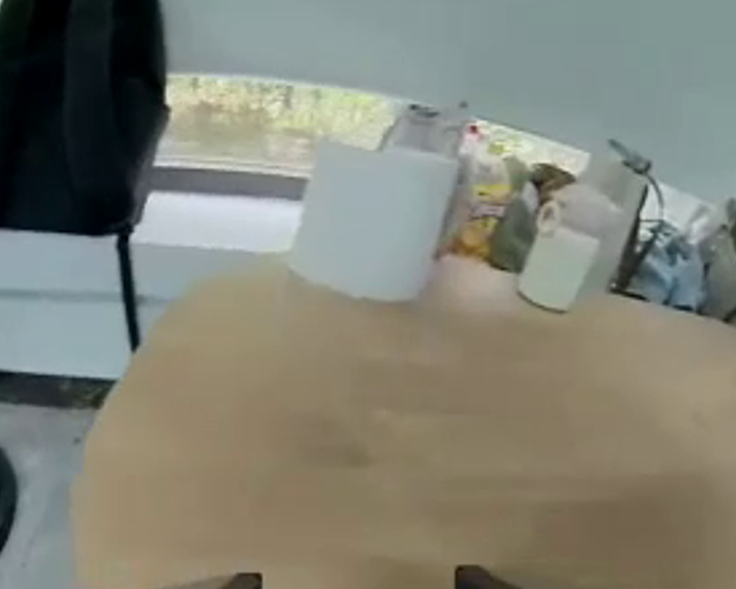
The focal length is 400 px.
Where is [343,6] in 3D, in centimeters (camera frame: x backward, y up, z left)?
(-64.5, 49.5, 3.7)

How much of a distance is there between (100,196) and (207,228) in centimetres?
17.2

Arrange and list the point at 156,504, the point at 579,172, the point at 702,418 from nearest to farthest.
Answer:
the point at 156,504 → the point at 702,418 → the point at 579,172

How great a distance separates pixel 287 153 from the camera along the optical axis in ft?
2.679

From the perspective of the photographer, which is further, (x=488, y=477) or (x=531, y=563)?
(x=488, y=477)

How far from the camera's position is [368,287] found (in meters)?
0.373

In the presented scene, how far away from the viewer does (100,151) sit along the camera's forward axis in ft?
1.621

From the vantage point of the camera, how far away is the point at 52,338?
60.9 cm

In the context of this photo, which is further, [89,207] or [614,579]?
[89,207]

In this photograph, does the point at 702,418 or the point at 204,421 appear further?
the point at 702,418

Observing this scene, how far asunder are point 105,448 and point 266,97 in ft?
2.396

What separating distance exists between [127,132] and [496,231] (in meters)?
0.597

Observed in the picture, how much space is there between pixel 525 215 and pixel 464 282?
29.5 centimetres

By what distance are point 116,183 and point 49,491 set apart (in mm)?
517

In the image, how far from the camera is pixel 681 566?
0.166 metres

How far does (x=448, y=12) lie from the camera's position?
0.663 metres

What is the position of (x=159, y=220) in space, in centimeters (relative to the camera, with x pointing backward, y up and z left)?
(-64.4, 13.4, 34.7)

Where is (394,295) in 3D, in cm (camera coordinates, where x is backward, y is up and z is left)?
(-37.9, -0.1, -2.5)

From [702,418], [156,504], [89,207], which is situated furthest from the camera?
[89,207]

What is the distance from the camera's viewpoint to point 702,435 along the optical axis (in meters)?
0.286

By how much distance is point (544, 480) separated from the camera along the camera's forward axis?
0.212 metres

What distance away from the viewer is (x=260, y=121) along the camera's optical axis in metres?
0.779

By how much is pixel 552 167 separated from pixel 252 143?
58.4cm
